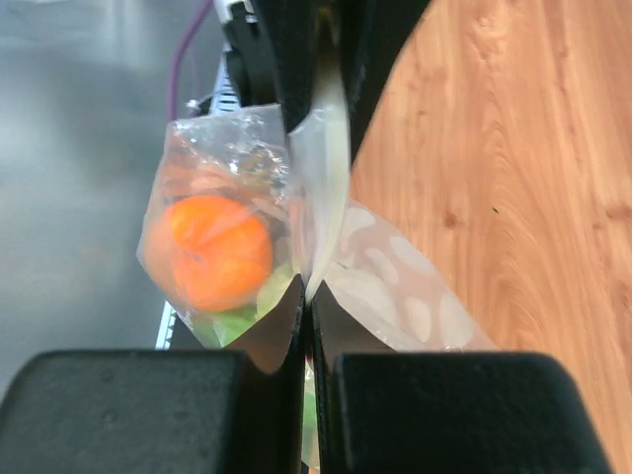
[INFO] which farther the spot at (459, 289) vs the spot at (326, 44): spot at (459, 289)
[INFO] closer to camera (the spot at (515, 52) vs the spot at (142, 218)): spot at (142, 218)
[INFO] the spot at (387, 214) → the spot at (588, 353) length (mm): 209
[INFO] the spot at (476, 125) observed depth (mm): 415
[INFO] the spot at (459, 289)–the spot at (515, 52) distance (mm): 310
